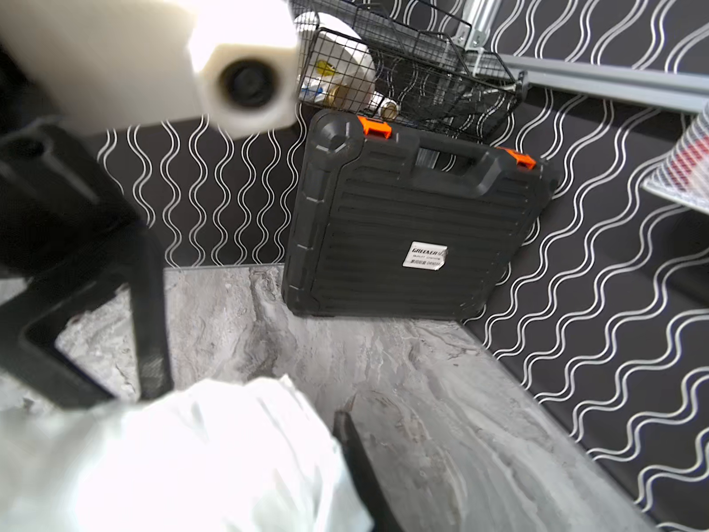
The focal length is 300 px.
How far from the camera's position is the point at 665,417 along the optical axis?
412mm

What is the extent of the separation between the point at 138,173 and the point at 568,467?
70.5 cm

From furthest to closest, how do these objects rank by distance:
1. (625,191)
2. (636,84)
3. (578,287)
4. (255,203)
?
(255,203) > (578,287) > (625,191) > (636,84)

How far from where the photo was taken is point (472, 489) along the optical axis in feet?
1.148

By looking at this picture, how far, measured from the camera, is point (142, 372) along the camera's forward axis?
0.339ft

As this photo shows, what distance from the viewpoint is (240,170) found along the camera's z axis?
49.3cm

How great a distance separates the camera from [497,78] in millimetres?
503

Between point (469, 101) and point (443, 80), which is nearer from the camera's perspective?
point (469, 101)

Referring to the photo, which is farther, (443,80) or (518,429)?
(443,80)

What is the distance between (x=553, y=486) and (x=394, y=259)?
0.315m

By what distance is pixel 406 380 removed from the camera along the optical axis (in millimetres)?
441

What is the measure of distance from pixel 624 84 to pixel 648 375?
0.335 meters

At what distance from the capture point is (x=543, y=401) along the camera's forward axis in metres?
0.516

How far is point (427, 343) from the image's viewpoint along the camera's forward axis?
20.52 inches

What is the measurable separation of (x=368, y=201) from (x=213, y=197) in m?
0.288

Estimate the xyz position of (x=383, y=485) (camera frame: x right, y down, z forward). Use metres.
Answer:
(0.006, 0.044, 0.067)

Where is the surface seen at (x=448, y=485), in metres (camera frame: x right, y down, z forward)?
(0.100, 0.223, 0.344)

